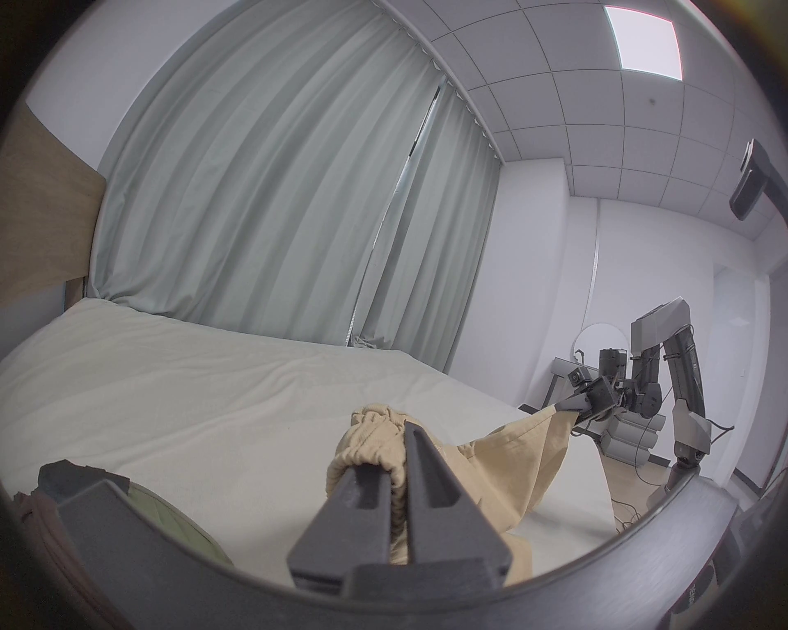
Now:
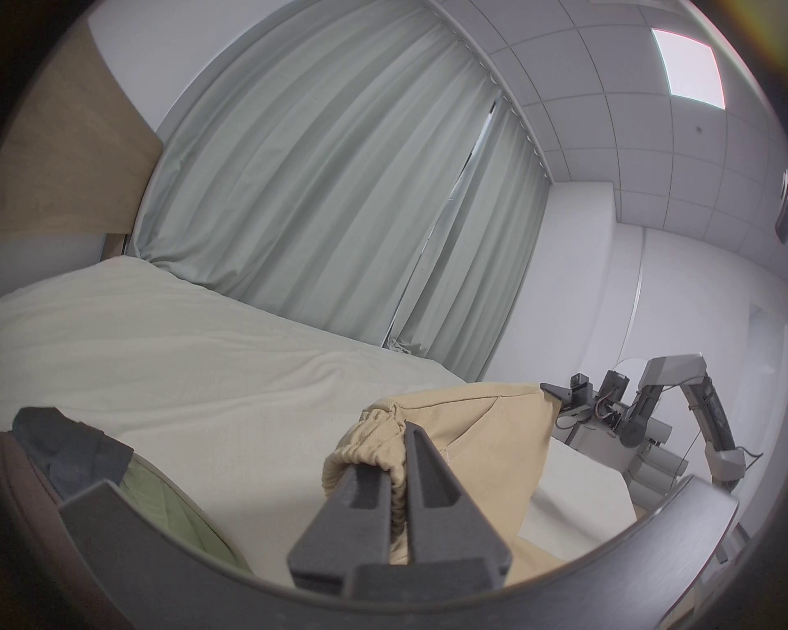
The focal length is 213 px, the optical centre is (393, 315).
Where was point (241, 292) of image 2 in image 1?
[199, 315]
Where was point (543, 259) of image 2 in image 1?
[498, 239]
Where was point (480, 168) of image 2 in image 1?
[425, 157]
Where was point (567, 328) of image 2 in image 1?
[527, 303]
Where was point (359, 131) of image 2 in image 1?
[296, 136]
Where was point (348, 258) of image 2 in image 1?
[299, 265]
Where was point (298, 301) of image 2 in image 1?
[256, 314]
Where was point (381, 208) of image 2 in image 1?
[325, 211]
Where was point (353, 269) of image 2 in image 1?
[305, 275]
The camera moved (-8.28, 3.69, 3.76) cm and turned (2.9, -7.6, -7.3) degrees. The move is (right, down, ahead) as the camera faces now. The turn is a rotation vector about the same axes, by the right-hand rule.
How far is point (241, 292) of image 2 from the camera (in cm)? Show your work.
In image 1: (199, 315)
Lens distortion: too large to triangulate
Depth by eye ≈ 83.8 cm
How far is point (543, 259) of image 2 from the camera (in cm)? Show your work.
In image 1: (498, 239)
Lens distortion: too large to triangulate
Depth by eye ≈ 198.8 cm
